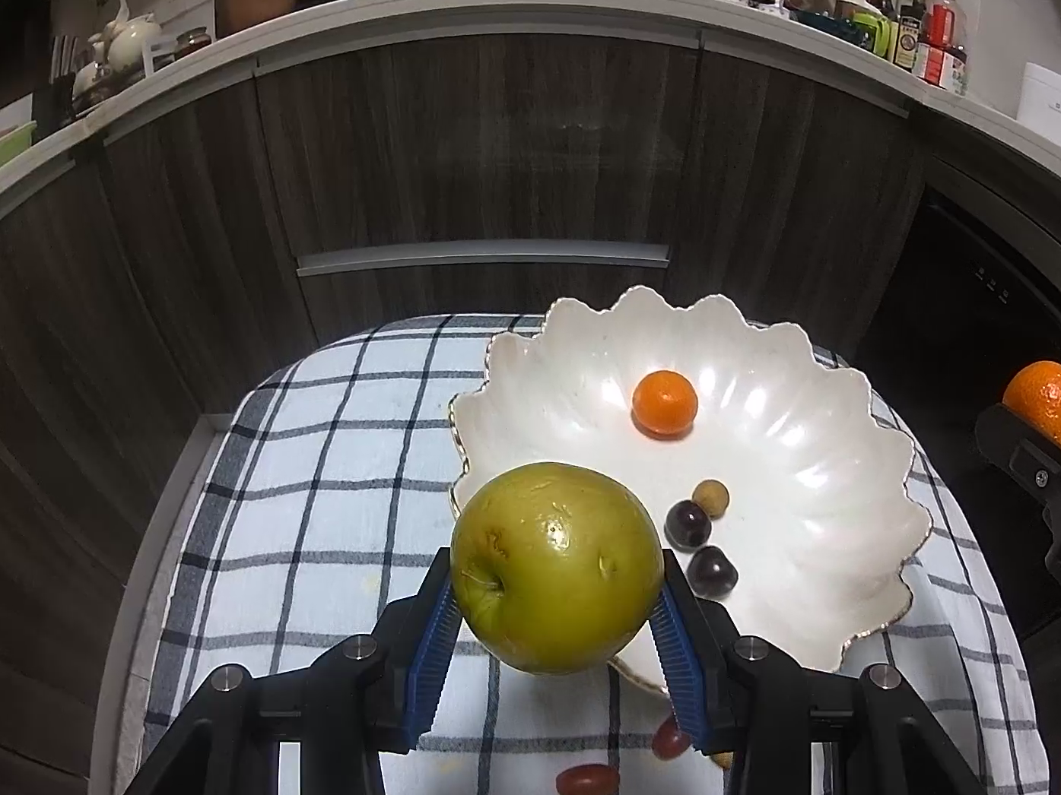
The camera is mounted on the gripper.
To slip past the white scalloped bowl at (819,529) without contact, should the gripper travel along the right or left part of the frame?
Answer: left
If you index the photo as a matrix with rows counted from the top, does the green apple sit in a later row than the orange at (663,399)?
Answer: yes
A horizontal line sweeps down the photo from the top edge. Which of the orange at (663,399) or the green apple does it touch first?
Answer: the orange
